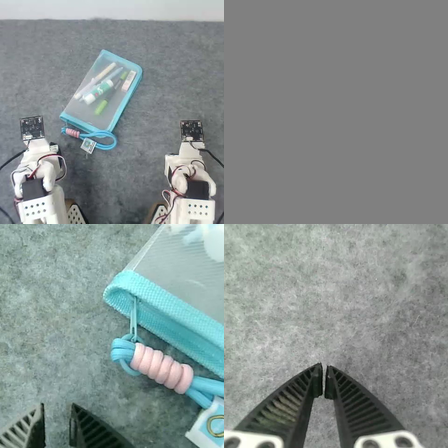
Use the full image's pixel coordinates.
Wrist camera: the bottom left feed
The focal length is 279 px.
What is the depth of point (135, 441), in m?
0.146
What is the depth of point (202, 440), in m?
0.144
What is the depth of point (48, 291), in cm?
17.3
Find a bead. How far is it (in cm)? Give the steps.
Location: (159, 365)
Endpoints: (133, 354), (190, 382)
Apparent span = √((190 − 133)² + (382 − 354)²) = 64 px
True span ≈ 3.2 cm
Distance from the camera = focal length × true span / apparent span = 279 × 3.2 / 64 = 14.0 cm
